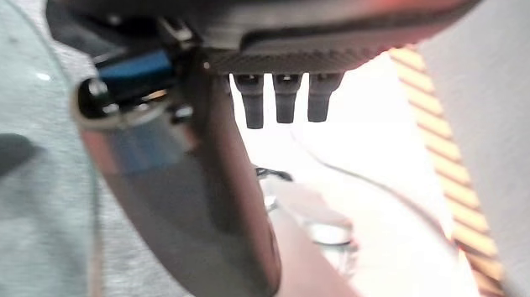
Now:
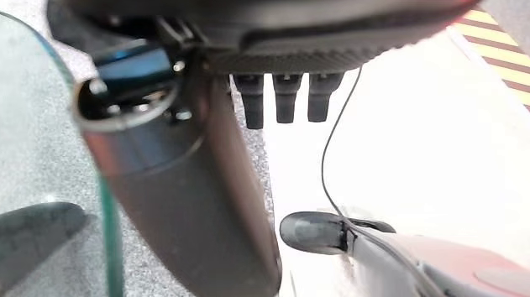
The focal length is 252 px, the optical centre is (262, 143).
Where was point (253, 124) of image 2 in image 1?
on the gripper
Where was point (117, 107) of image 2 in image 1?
on the gripper
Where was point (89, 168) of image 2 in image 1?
[40, 104]
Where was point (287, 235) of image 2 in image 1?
hidden
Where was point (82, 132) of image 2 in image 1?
on the gripper
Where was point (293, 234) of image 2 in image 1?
hidden
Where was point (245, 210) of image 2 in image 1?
on the gripper
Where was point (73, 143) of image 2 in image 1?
[21, 77]
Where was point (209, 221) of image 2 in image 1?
on the gripper
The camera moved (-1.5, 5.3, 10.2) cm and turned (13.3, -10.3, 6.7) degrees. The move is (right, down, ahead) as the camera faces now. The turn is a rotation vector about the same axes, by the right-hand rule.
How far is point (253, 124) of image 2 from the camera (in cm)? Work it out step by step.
In image 1: it moves with the camera, so can't triangulate
Depth by eye ≈ 15.3 cm
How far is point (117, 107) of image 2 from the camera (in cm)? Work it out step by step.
In image 1: it moves with the camera, so can't triangulate
Depth by eye ≈ 5.2 cm
